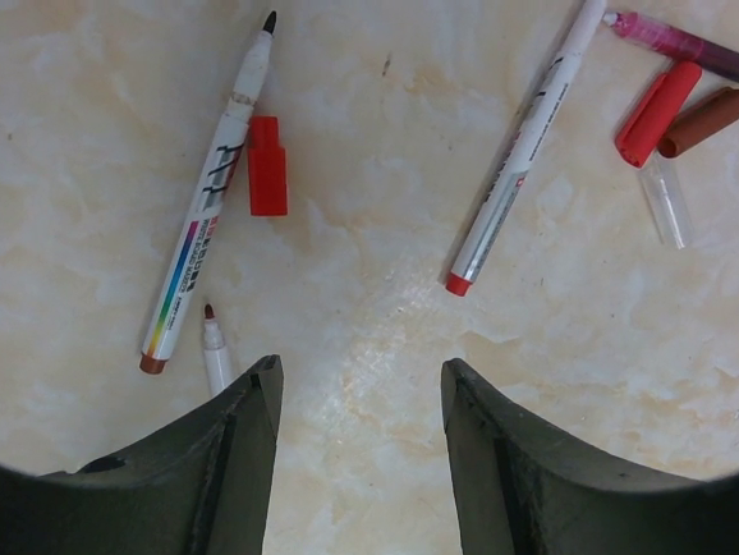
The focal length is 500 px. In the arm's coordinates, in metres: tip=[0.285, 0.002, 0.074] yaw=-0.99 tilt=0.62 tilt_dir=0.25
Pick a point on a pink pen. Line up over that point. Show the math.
Pink pen: pixel (637, 28)
Where the gripper would land: (332, 312)
Gap right in the image ≈ 0.118 m
Gap up in the image ≈ 0.107 m
Image right, in the arm's axes = (cos(yaw), sin(yaw)) = (cos(-0.99), sin(-0.99)) = (0.549, -0.836)
Image up, in the arm's axes = (-sin(yaw), cos(yaw)) = (0.836, 0.549)
Move = gap right * image right + gap up * image up = 0.118 * (0.549, -0.836) + 0.107 * (0.836, 0.549) = (0.154, -0.040) m
Goal = tip + move = (0.285, 0.002) + (0.154, -0.040) = (0.439, -0.038) m
Distance to move = sqrt(0.154^2 + (-0.040)^2) = 0.159 m
Lined up already (within 0.02 m)? 0.159 >= 0.02, so no
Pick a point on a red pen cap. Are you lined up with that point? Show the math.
Red pen cap: pixel (648, 122)
Where the gripper would land: (332, 312)
Gap right in the image ≈ 0.128 m
Gap up in the image ≈ 0.074 m
Image right, in the arm's axes = (cos(yaw), sin(yaw)) = (cos(-0.99), sin(-0.99)) = (0.549, -0.836)
Image up, in the arm's axes = (-sin(yaw), cos(yaw)) = (0.836, 0.549)
Move = gap right * image right + gap up * image up = 0.128 * (0.549, -0.836) + 0.074 * (0.836, 0.549) = (0.132, -0.066) m
Goal = tip + move = (0.285, 0.002) + (0.132, -0.066) = (0.417, -0.064) m
Distance to move = sqrt(0.132^2 + (-0.066)^2) = 0.148 m
Lined up (within 0.02 m)? 0.148 >= 0.02, so no
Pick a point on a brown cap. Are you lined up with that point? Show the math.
Brown cap: pixel (725, 105)
Where the gripper would land: (332, 312)
Gap right in the image ≈ 0.163 m
Gap up in the image ≈ 0.080 m
Image right, in the arm's axes = (cos(yaw), sin(yaw)) = (cos(-0.99), sin(-0.99)) = (0.549, -0.836)
Image up, in the arm's axes = (-sin(yaw), cos(yaw)) = (0.836, 0.549)
Move = gap right * image right + gap up * image up = 0.163 * (0.549, -0.836) + 0.080 * (0.836, 0.549) = (0.156, -0.092) m
Goal = tip + move = (0.285, 0.002) + (0.156, -0.092) = (0.441, -0.090) m
Distance to move = sqrt(0.156^2 + (-0.092)^2) = 0.181 m
Lined up (within 0.02 m)? 0.181 >= 0.02, so no
